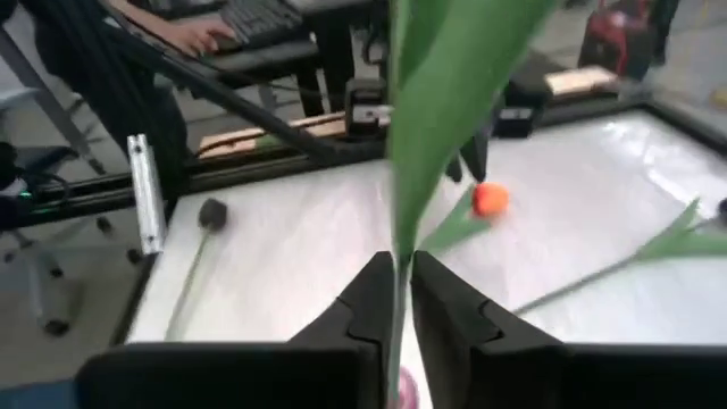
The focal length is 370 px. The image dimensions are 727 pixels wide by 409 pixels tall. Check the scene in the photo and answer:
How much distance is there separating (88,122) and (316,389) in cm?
340.7

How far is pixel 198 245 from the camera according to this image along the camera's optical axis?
461 mm

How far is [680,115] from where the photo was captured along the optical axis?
526 mm

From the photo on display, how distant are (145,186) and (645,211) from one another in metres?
0.61

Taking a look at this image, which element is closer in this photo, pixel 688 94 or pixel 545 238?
pixel 545 238

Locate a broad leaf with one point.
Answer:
[437, 103]

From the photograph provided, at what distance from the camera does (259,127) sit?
50.5 centimetres

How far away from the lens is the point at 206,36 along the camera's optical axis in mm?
810

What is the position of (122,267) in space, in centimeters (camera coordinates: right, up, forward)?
(-113.3, -27.7, 166.1)

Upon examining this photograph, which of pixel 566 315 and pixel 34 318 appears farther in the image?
pixel 34 318

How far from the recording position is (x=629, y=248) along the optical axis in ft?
1.24

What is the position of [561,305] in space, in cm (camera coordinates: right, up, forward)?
(17.8, -9.1, 33.7)

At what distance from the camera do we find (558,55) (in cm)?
294.5

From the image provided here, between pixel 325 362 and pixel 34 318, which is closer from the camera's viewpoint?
pixel 325 362

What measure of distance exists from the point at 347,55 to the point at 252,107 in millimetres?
432

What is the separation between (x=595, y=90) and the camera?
61.3cm

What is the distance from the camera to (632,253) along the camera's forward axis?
37.0 cm

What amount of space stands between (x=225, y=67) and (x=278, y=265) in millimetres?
574
